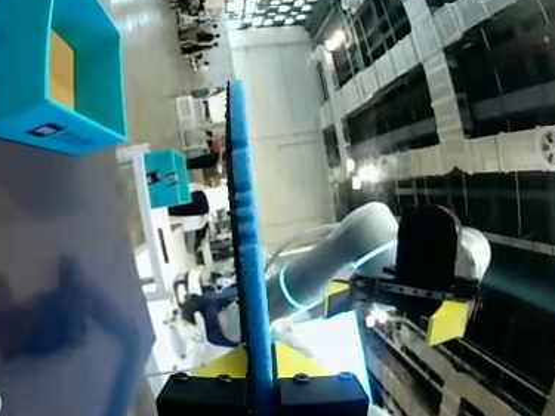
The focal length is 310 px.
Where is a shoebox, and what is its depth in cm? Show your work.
Pixel: (166, 165)
Opposite edges: (163, 149), (171, 205)
Size in pixels = √((171 − 163)² + (205 − 149)²) = 57 px
Actual size ≈ 28.6 cm
Distance = focal length × actual size ÷ size in pixels = 310 × 28.6 ÷ 57 = 155.5 cm
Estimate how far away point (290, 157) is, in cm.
874.7
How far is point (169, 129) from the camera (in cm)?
601.0
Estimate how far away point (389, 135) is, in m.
7.411
